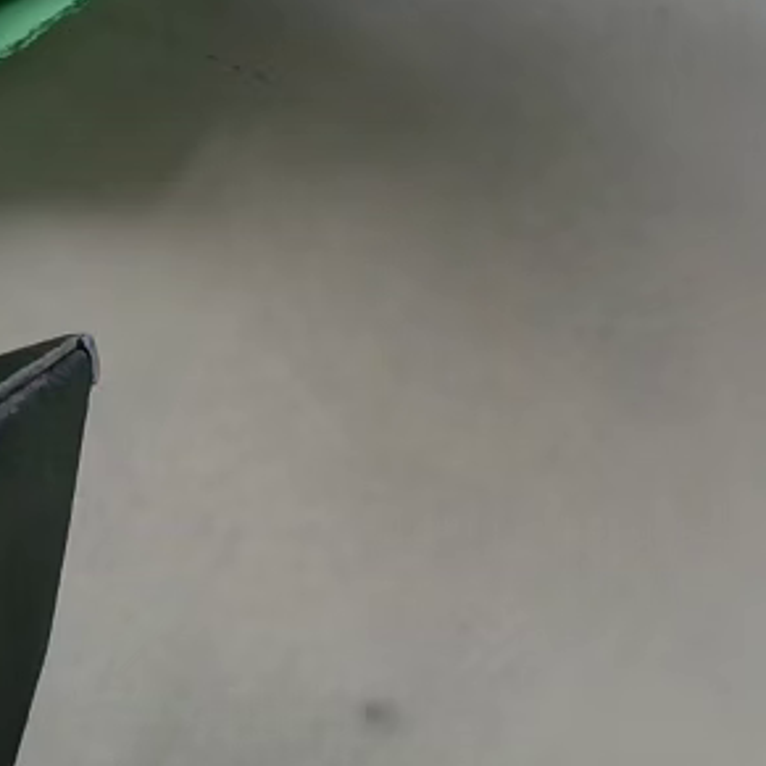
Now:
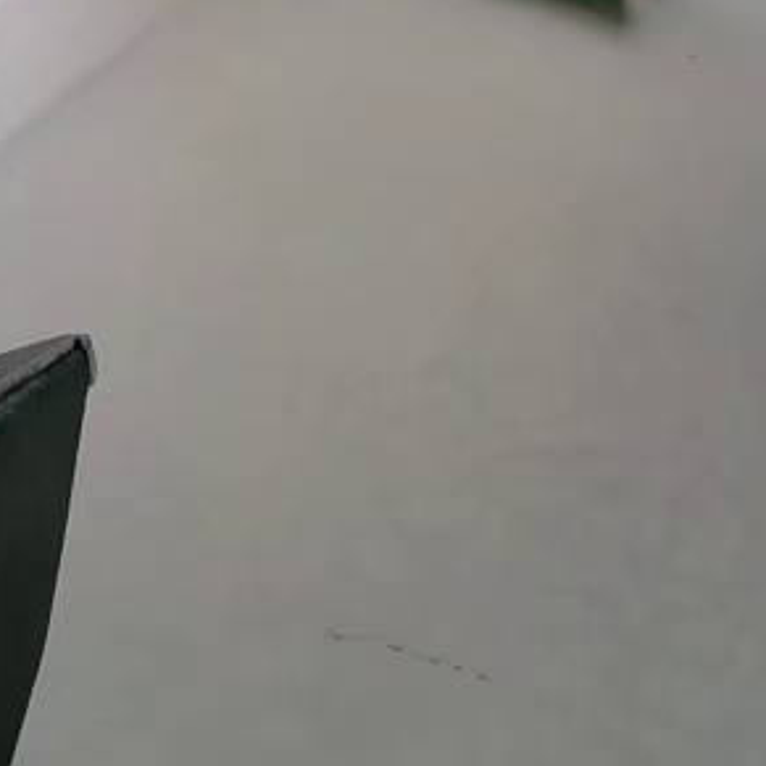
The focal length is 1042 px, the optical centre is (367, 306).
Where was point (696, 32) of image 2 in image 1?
out of view
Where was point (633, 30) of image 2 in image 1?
out of view
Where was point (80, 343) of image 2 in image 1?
on the gripper
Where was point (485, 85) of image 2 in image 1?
out of view
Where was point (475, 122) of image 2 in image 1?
out of view
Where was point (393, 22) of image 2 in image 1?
out of view
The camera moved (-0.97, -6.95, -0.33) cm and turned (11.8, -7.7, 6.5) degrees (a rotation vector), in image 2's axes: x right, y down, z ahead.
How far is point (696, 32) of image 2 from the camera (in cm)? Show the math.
In image 1: out of view, so can't triangulate
Depth ≈ 37.4 cm
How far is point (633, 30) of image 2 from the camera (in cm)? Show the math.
In image 1: out of view, so can't triangulate
Depth ≈ 36.9 cm
